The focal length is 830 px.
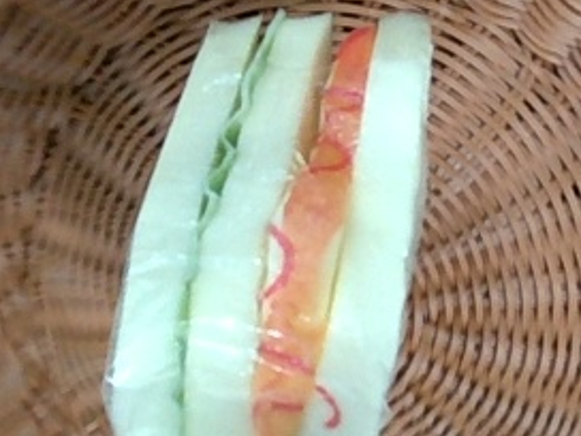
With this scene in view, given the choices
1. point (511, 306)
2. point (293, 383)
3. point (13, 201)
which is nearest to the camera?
point (293, 383)

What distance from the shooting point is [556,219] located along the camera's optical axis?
0.870ft

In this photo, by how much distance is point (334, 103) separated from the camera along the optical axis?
0.511ft

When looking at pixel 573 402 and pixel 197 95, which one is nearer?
pixel 197 95

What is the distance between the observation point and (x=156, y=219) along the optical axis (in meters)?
0.148

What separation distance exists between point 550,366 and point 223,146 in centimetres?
16.9

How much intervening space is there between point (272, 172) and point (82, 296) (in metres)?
0.177

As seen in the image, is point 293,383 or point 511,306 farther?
point 511,306

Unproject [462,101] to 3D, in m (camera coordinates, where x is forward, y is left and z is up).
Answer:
(0.264, -0.055, 0.037)

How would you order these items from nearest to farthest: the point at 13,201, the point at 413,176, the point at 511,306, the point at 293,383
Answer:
the point at 293,383 < the point at 413,176 < the point at 511,306 < the point at 13,201

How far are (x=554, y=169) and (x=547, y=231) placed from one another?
20 mm

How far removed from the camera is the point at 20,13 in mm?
253

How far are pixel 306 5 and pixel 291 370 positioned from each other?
0.548 ft

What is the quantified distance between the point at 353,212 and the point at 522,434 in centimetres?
17.3

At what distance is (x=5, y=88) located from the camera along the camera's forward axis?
27.0cm

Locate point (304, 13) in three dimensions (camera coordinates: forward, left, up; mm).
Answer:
(269, -5, 66)

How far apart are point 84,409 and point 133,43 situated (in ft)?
0.449

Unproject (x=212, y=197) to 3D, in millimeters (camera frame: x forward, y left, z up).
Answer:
(146, 14, 4)

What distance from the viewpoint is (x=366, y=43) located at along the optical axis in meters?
0.165

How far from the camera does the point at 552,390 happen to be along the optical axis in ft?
0.906

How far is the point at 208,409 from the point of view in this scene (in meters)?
0.126

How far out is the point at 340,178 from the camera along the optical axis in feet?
0.478

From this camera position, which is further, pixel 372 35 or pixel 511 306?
pixel 511 306
